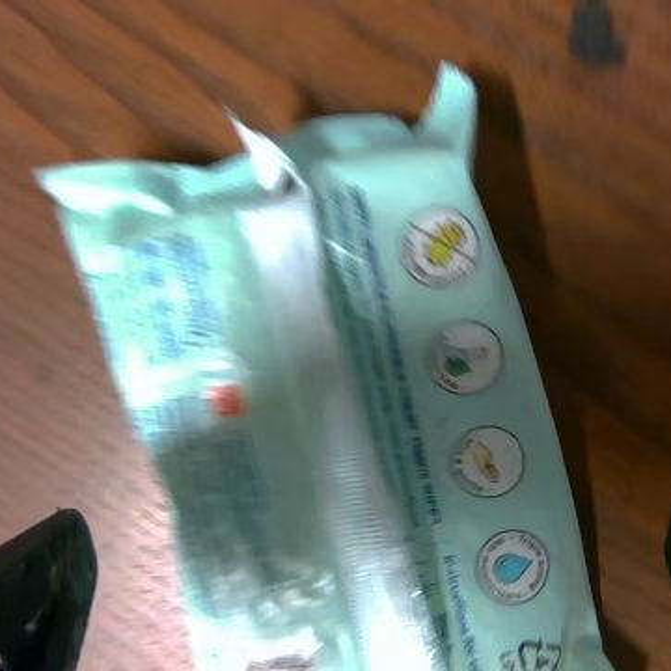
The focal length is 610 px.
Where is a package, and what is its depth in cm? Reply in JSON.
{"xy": [310, 323], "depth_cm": 10.0}
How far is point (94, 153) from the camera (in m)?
0.132
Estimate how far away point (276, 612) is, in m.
0.103
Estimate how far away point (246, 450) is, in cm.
10.1
